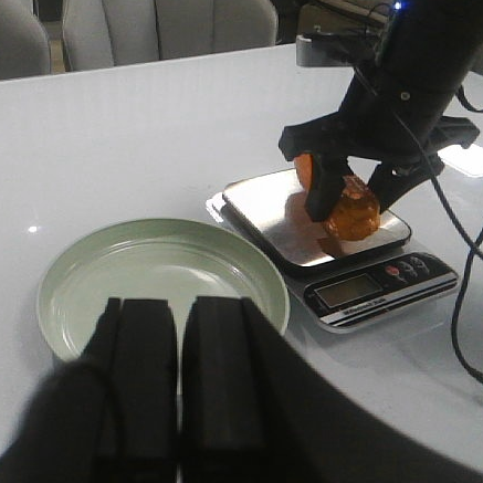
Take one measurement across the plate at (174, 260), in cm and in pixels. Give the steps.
True span ≈ 19.5 cm
Edge pixels: (37, 297), (275, 268)
Apparent span = √((275 - 37)² + (297 - 268)²) = 240 px
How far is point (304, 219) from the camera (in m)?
0.502
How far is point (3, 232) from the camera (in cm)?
53.6
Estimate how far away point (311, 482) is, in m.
0.063
